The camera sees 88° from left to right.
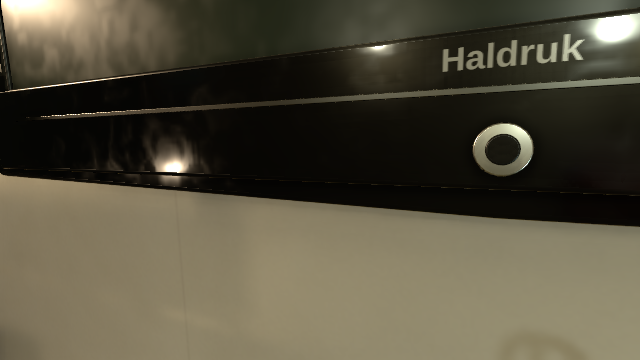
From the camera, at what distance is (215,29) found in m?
0.20

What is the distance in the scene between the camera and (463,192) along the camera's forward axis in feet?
0.53

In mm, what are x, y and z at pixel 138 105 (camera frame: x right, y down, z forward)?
(-129, -53, 235)

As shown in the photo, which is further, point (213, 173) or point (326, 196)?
point (213, 173)

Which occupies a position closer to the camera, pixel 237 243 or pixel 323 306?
pixel 323 306

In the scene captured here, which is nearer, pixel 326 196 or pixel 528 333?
pixel 326 196

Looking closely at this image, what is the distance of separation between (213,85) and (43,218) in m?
0.47

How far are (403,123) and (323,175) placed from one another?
0.169ft

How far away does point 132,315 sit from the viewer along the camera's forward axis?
0.45 metres

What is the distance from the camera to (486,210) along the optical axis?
158 millimetres

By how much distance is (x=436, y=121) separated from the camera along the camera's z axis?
15.8 centimetres

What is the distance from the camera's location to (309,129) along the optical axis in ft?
0.61

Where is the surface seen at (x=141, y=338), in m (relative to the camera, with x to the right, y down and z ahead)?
(-0.241, 0.214, 0.446)

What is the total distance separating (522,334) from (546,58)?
0.716 ft

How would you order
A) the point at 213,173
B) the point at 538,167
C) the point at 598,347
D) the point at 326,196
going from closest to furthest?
the point at 538,167, the point at 326,196, the point at 213,173, the point at 598,347

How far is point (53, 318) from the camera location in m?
0.53

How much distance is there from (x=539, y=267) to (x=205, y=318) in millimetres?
348

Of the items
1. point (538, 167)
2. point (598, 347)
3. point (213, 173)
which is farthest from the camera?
point (598, 347)

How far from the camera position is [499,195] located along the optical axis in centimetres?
15.5

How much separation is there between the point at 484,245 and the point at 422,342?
0.10 metres

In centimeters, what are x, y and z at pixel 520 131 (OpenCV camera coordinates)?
(8.6, -2.1, 14.2)

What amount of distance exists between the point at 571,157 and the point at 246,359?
0.37 metres

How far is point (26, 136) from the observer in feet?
0.97
